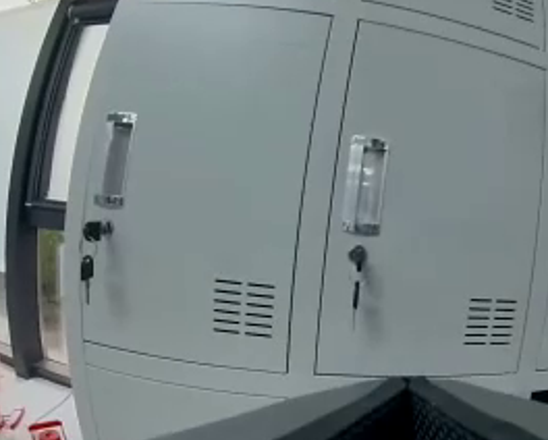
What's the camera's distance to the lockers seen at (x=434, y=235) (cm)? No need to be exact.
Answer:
32
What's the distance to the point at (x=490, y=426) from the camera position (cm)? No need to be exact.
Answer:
6
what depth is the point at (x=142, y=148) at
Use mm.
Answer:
377
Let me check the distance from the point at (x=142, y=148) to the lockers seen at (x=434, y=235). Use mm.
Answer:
349
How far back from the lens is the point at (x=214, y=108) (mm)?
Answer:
362
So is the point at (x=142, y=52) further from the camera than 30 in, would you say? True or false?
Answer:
False
